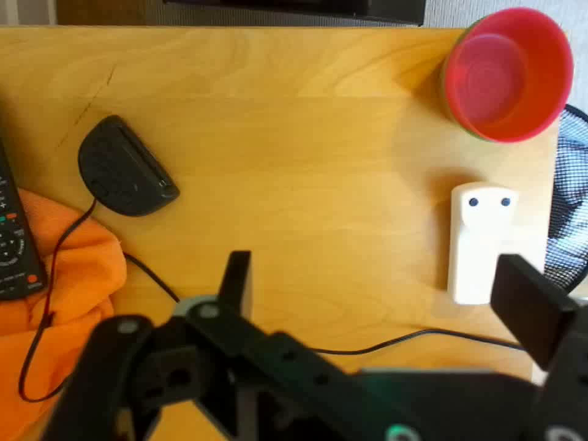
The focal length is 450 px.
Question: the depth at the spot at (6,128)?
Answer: 17.6 inches

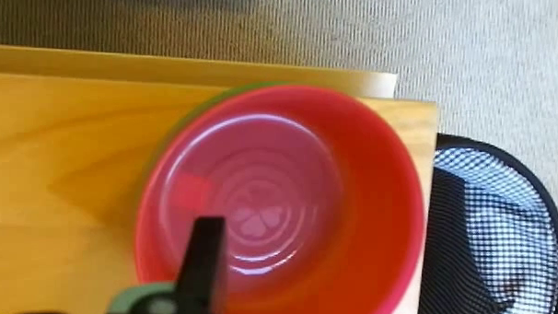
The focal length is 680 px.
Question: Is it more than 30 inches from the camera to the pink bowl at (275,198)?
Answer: Nope

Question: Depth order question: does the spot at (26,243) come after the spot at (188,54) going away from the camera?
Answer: Nope

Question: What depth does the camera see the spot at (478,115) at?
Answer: 46.8 inches

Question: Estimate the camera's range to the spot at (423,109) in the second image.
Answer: 12.8 inches

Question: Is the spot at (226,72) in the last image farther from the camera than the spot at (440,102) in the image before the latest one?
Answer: Nope

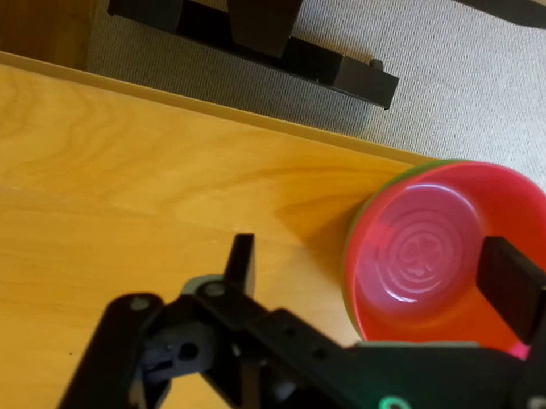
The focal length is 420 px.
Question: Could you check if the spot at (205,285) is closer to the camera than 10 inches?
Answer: Yep

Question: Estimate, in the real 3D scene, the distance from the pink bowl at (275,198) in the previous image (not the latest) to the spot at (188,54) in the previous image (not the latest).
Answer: 30.2 inches

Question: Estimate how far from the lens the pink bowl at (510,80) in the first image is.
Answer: 18.0 inches

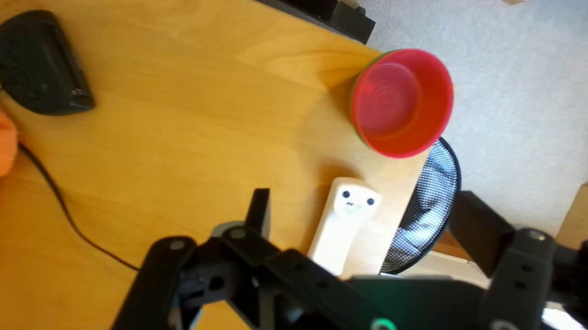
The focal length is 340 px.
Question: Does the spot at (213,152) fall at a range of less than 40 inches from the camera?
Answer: Yep

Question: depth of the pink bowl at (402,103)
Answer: 16.3 inches

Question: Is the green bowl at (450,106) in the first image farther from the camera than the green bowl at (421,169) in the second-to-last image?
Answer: Yep

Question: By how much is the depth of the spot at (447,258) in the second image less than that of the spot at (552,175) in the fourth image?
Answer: 25.5 inches

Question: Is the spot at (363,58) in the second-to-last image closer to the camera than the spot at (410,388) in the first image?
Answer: Nope

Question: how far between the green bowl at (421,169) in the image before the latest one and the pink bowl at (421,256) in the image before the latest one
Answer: 2.7 inches

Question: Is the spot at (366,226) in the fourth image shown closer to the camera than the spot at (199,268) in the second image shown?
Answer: Nope

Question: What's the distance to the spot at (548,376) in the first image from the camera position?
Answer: 3.4 inches

